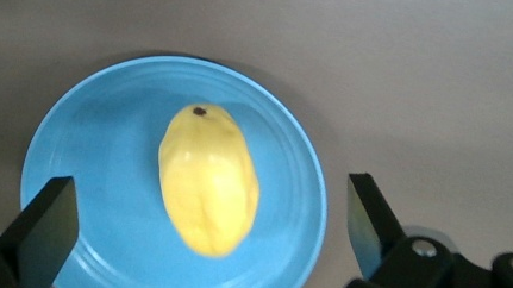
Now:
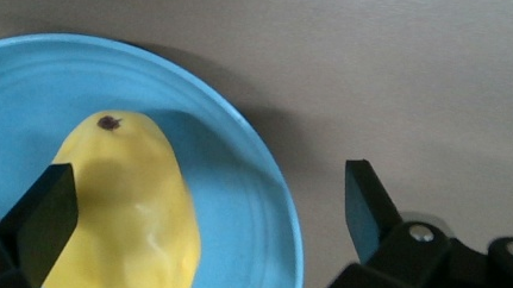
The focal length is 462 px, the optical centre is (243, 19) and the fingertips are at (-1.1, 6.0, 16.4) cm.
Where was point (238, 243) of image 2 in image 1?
[282, 190]
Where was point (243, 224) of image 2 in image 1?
[285, 177]
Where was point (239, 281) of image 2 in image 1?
[283, 216]
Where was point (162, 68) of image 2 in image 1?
[228, 75]
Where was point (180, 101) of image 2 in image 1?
[240, 97]
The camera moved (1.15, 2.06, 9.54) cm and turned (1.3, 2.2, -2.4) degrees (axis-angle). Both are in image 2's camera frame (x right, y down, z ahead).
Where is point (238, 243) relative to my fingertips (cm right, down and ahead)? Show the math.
Same point in image 1: (282, 190)
Lens distortion: small
With the camera's turn undone = (282, 190) rotated by (-1.3, -2.2, 2.4) degrees = (257, 203)
Disparity in y = 203 - 243 = -40 px
Pixels from centre = 203 - 19 = 184 px
Depth = (focal length × move down - pixels from centre × move ahead) / disparity = (462 × 2.06 - 184 × 9.54) / (-40) = (951.72 - 1755.36) / (-40) = -803.64 / (-40) = 20.1 cm
Right of the camera = (x - centre x) × depth / focal length = (238 - 243) × 20.1 / 462 = -0.2 cm
Down from the camera = (y - centre y) × depth / focal length = (243 - 19) × 20.1 / 462 = 9.7 cm
From the fingertips = (right, down, depth) - fingertips = (-0.2, 9.7, 20.1) - (-1.1, 6.0, 16.4) = (0.9, 3.7, 3.7) cm
Would closing now pinch that exact spot? no
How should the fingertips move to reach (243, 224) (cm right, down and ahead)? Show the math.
Same point in image 1: (285, 177)
Lens distortion: small
With the camera's turn undone = (285, 177) rotated by (-1.3, -2.2, 2.4) degrees = (261, 190)
Disparity in y = 190 - 224 = -34 px
Pixels from centre = 190 - 19 = 171 px
Depth = (focal length × move down - pixels from centre × move ahead) / disparity = (462 × 2.06 - 171 × 9.54) / (-34) = (951.72 - 1631.34) / (-34) = -679.62 / (-34) = 20.0 cm
Right of the camera = (x - centre x) × depth / focal length = (243 - 243) × 20.0 / 462 = 0.0 cm
Down from the camera = (y - centre y) × depth / focal length = (224 - 19) × 20.0 / 462 = 8.9 cm
From the fingertips = (right, down, depth) - fingertips = (0.0, 8.9, 20.0) - (-1.1, 6.0, 16.4) = (1.1, 2.9, 3.6) cm
Would closing now pinch that exact spot? no
